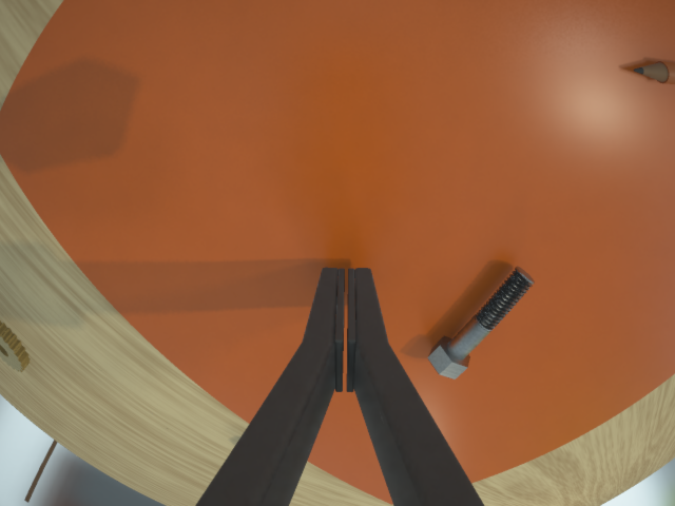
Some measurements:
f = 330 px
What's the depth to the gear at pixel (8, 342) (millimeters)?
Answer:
118 millimeters
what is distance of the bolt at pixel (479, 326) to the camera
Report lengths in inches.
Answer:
4 inches
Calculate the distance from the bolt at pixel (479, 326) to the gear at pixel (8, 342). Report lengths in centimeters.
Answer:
24 centimeters
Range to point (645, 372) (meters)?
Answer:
0.13 meters
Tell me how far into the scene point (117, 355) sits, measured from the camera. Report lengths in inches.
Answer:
5 inches
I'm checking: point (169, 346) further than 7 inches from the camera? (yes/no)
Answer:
No
